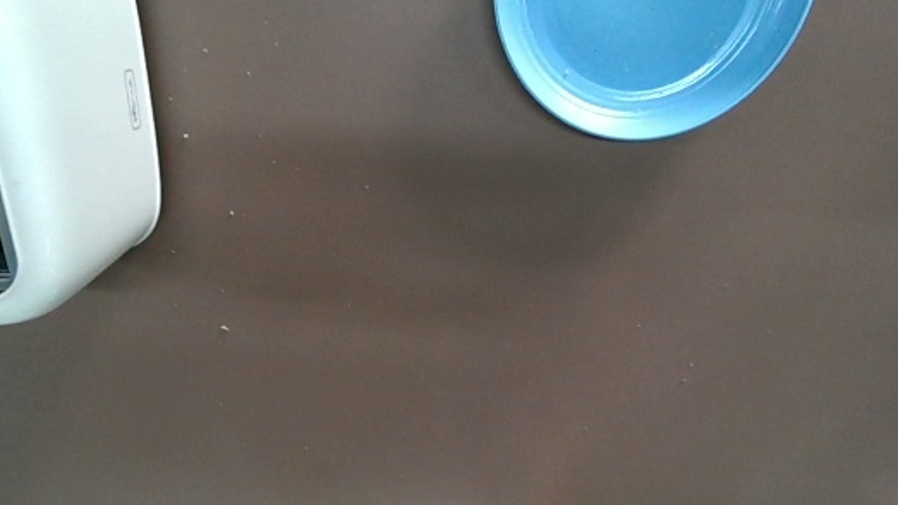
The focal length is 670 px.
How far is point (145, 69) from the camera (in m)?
0.450
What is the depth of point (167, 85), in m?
0.470
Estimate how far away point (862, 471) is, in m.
0.598
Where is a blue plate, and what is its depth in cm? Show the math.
Pixel: (649, 7)
Edge pixels: (497, 15), (806, 15)
Apparent span = 806 - 497 = 309 px
Actual span ~ 19.3 cm
Distance = focal length * actual span / apparent span = 670 * 19.3 / 309 = 41.8 cm
